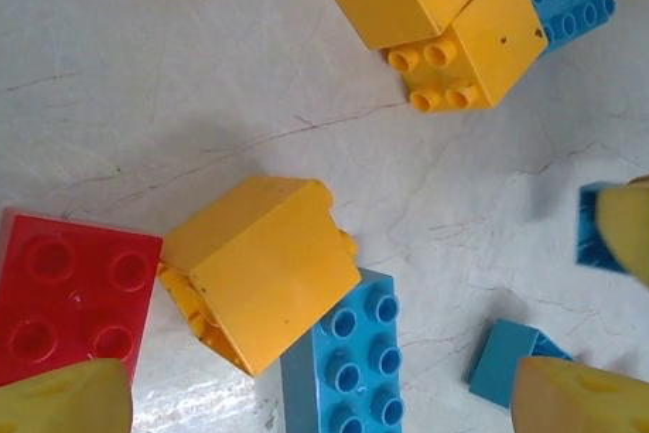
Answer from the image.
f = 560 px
Prompt: If this photo were mirrored by mistake, on which side of the tilted yellow lego near (x=269, y=269) would the red lego near (x=62, y=296) appear, left or right?
Response: right

Prompt: Scanning the picture left to right like English text, which would you reach first, the red lego near (x=62, y=296) or the blue eight-stud lego near (x=352, y=381)?
Response: the red lego

